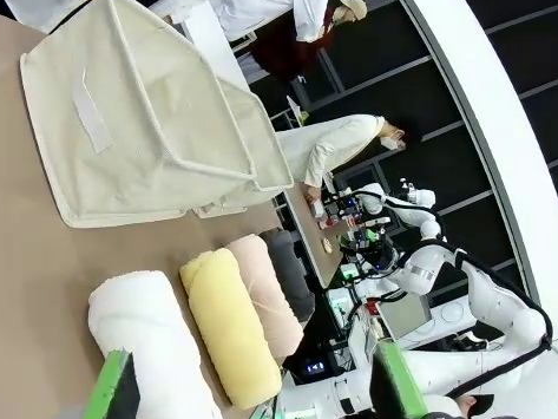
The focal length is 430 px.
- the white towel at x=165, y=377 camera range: 33 centimetres
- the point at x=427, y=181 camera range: 472 centimetres
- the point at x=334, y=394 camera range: 99 centimetres
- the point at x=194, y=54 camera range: 61 centimetres
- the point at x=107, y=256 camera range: 43 centimetres
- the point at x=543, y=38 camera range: 426 centimetres
